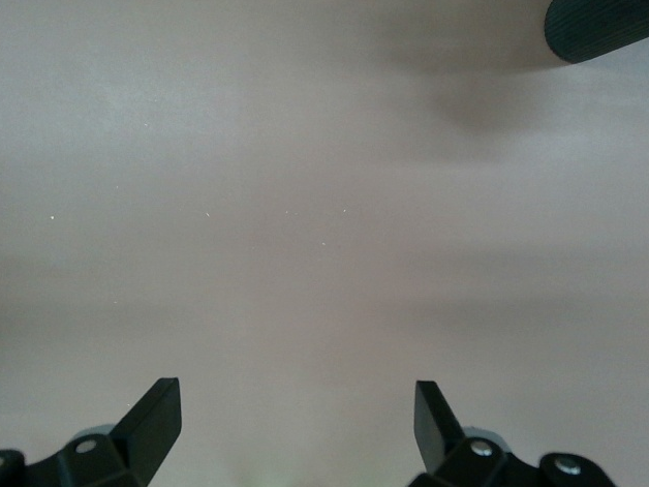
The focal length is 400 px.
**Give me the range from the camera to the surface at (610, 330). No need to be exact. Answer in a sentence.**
Measured from the camera, the surface at (610, 330) is 599 millimeters away.

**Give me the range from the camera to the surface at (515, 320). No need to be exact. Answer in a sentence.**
Measured from the camera, the surface at (515, 320) is 596 millimeters away.

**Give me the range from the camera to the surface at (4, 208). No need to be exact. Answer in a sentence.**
Measured from the camera, the surface at (4, 208) is 564 millimeters away.

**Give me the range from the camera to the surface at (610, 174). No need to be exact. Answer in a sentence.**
Measured from the camera, the surface at (610, 174) is 551 millimeters away.

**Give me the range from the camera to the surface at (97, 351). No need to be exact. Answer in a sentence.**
Measured from the camera, the surface at (97, 351) is 609 millimeters away.

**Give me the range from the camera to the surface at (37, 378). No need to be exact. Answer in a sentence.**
Measured from the camera, the surface at (37, 378) is 619 millimeters away.

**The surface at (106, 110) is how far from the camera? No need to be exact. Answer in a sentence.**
The surface at (106, 110) lies at roughly 537 millimeters from the camera.

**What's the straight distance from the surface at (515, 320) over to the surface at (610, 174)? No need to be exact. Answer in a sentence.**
As the crow flies, the surface at (515, 320) to the surface at (610, 174) is 244 millimeters.

